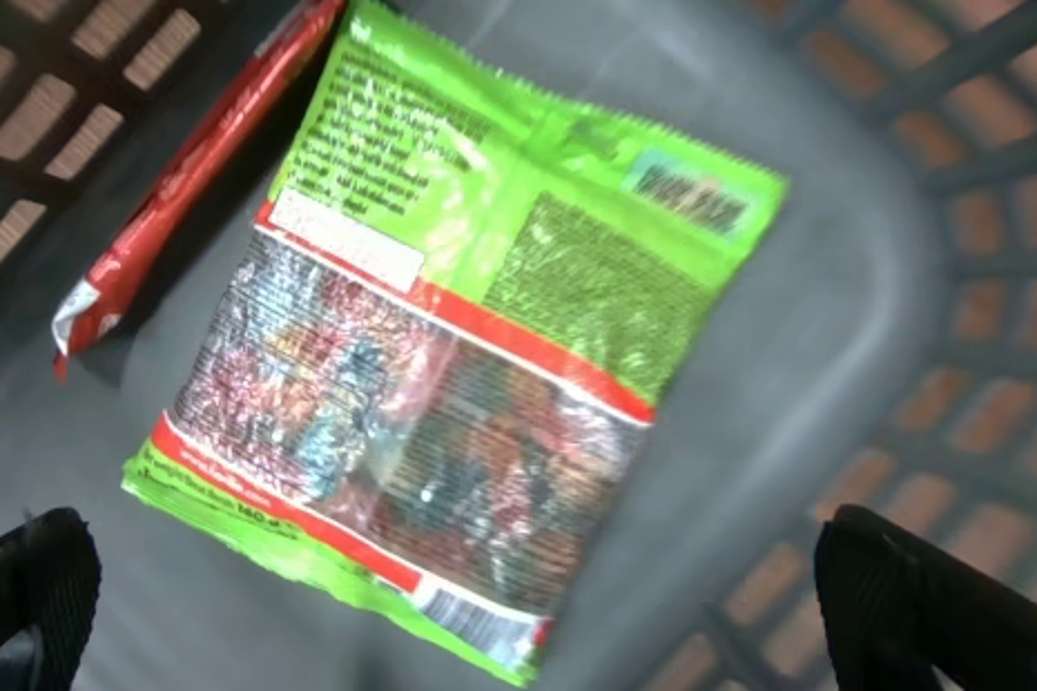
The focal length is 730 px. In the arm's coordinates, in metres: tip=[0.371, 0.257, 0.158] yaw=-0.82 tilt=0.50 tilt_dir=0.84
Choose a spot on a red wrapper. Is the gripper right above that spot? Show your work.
Red wrapper: pixel (94, 304)
Spot straight below the gripper: (476, 426)
Gap right in the image ≈ -0.113 m
Gap up in the image ≈ 0.034 m
Image right, in the arm's axes = (cos(yaw), sin(yaw)) = (cos(-0.82), sin(-0.82)) = (0.682, -0.731)
Image up, in the arm's axes = (-sin(yaw), cos(yaw)) = (0.731, 0.682)
Move = gap right × image right + gap up × image up = -0.113 × (0.682, -0.731) + 0.034 × (0.731, 0.682) = (-0.052, 0.106) m
New position = tip + move = (0.371, 0.257) + (-0.052, 0.106) = (0.319, 0.363) m
Distance to move = √((-0.052)² + 0.106²) = 0.118 m
Lined up (within 0.02 m)? 0.118 ≥ 0.02, so no
